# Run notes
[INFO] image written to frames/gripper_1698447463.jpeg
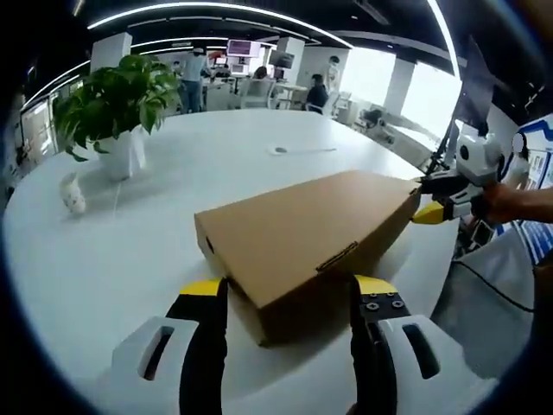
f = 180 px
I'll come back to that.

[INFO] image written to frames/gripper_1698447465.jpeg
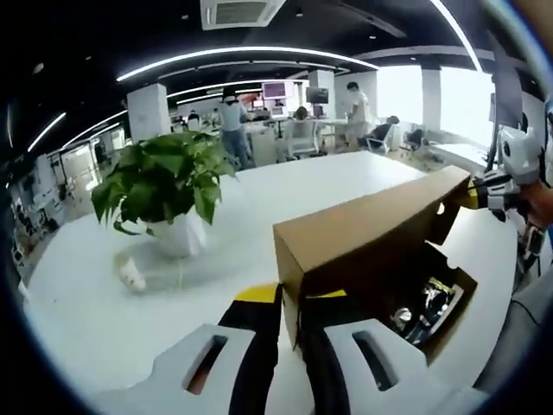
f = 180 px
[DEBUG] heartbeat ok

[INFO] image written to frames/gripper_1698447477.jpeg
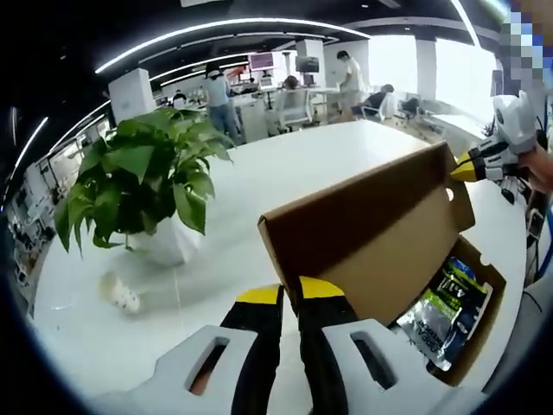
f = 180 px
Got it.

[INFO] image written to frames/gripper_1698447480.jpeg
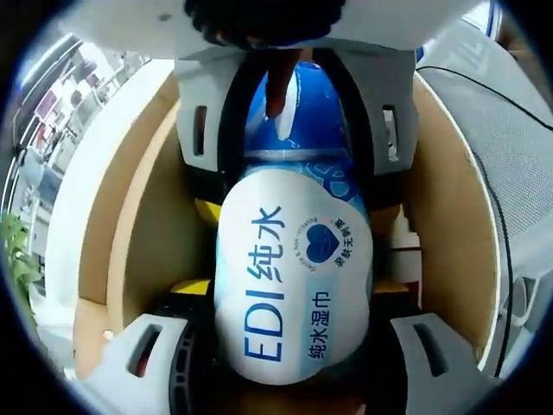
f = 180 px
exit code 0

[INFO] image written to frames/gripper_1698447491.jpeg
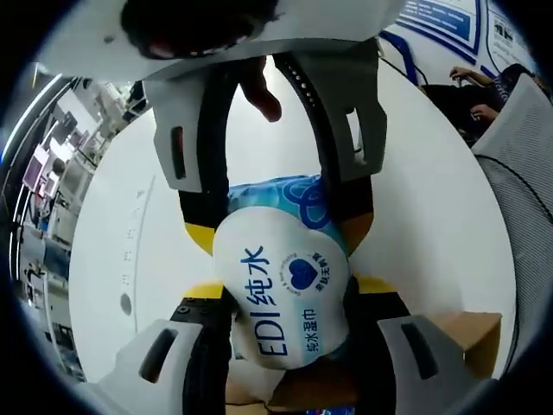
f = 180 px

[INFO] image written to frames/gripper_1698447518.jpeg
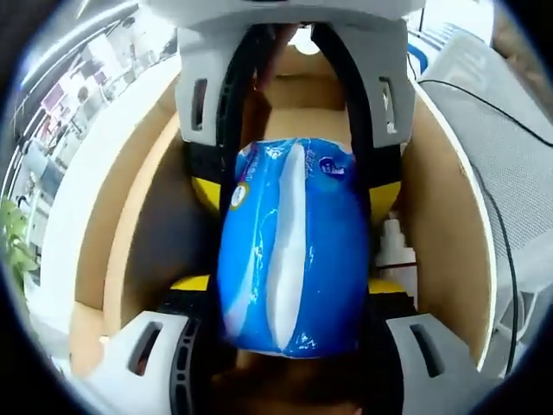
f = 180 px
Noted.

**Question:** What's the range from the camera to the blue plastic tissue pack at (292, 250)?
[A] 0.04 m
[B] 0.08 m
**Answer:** B

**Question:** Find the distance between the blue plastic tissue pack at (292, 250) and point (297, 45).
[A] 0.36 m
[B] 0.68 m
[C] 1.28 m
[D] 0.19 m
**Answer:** D

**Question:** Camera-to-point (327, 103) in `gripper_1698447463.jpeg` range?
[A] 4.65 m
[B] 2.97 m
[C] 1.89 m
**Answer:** B

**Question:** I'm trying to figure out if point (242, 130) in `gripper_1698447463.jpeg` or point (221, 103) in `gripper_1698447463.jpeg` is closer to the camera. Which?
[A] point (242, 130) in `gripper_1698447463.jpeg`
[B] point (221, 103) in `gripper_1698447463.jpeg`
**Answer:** A

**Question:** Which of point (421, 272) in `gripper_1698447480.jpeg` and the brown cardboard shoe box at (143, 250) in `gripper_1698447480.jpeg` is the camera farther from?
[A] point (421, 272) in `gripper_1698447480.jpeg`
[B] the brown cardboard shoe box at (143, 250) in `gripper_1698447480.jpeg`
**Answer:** A

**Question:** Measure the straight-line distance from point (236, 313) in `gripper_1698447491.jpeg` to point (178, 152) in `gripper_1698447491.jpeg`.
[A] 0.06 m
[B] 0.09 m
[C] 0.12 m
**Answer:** B

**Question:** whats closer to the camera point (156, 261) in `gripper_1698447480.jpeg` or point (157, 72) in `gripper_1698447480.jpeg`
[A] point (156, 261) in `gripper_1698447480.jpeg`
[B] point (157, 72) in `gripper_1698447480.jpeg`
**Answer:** A

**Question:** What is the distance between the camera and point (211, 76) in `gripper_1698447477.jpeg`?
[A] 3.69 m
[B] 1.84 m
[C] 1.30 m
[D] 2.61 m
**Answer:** B

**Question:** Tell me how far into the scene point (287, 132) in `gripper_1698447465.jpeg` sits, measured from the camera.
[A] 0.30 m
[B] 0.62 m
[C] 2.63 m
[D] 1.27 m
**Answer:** C

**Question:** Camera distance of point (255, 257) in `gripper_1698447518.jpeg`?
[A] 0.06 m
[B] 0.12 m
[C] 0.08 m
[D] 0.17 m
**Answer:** C

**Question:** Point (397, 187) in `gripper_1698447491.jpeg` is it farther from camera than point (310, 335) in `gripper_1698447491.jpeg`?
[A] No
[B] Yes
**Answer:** B

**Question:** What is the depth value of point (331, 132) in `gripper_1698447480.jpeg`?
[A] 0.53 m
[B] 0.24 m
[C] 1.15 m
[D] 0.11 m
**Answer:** D

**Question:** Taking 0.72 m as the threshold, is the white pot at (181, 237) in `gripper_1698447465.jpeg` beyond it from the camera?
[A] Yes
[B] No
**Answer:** B

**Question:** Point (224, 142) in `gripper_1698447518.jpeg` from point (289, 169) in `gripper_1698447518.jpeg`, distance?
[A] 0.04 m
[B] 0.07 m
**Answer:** A

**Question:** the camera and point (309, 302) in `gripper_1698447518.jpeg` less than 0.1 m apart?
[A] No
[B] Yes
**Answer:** B

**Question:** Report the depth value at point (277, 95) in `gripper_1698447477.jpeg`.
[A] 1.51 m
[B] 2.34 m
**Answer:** B

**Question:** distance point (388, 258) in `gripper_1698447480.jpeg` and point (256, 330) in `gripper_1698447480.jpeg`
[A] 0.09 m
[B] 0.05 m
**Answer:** A

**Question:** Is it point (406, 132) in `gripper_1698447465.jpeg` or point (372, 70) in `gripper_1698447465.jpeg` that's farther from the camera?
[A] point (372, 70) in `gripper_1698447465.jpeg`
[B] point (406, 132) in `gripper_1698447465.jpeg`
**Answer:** A

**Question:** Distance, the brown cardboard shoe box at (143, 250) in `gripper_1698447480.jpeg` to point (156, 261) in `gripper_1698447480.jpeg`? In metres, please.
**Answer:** 0.01 m

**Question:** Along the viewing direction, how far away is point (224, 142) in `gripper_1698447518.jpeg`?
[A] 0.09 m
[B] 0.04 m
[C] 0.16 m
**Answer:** A

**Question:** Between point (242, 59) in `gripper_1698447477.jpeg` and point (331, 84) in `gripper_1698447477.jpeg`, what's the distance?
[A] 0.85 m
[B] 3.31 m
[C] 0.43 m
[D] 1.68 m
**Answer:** B

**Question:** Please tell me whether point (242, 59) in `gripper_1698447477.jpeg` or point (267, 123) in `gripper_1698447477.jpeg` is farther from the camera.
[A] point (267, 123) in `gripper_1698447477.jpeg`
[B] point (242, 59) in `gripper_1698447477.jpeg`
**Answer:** B

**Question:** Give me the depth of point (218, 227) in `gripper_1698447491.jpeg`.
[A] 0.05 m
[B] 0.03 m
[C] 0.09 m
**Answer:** C

